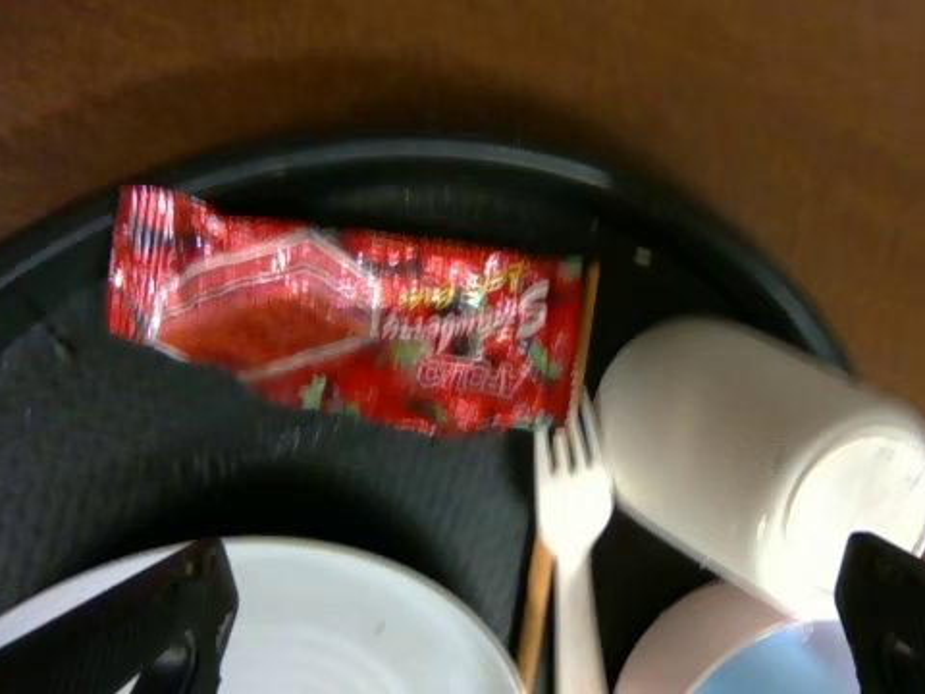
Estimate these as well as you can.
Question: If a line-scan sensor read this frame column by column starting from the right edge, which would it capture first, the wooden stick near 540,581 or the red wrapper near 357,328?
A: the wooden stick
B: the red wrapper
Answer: A

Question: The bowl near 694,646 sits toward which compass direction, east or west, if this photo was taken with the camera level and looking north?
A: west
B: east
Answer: B

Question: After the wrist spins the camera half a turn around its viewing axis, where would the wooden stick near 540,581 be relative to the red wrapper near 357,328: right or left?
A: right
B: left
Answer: B

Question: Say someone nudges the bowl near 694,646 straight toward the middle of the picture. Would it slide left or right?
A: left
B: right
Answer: A

